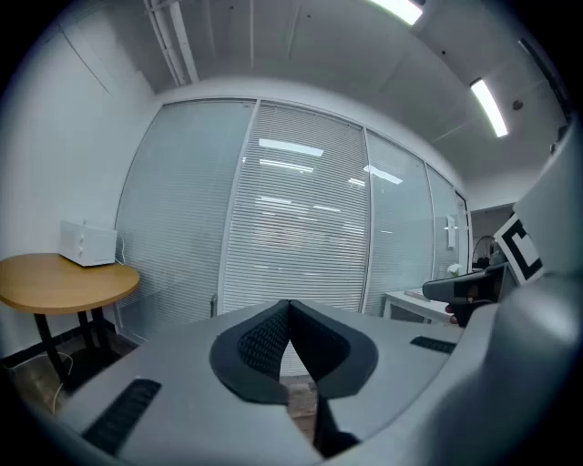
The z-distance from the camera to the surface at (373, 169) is 99.3 centimetres.
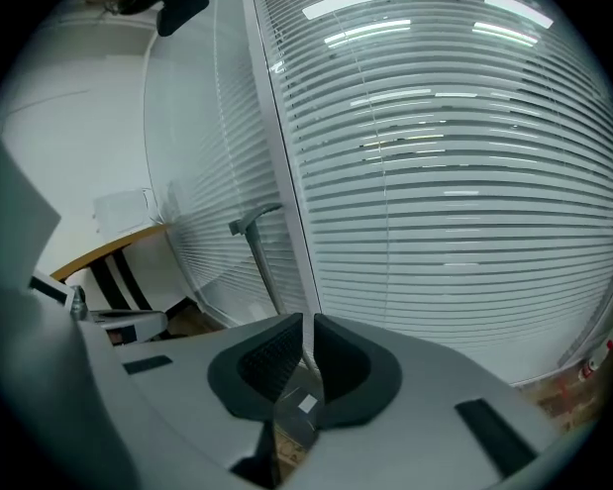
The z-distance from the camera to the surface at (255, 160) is 29.2 centimetres.
